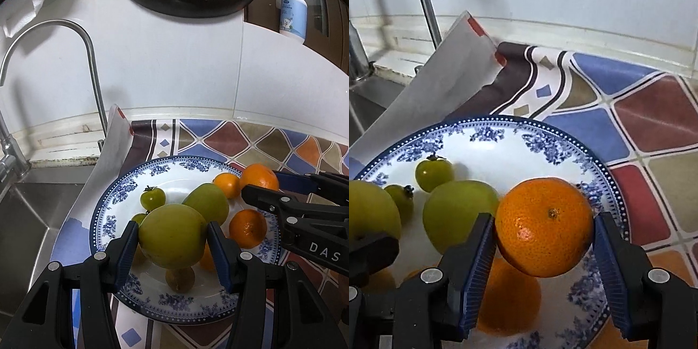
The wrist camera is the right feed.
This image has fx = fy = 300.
| width across the orange at 545,228 | 0.038 m |
| camera range to the orange at 545,228 | 0.105 m |
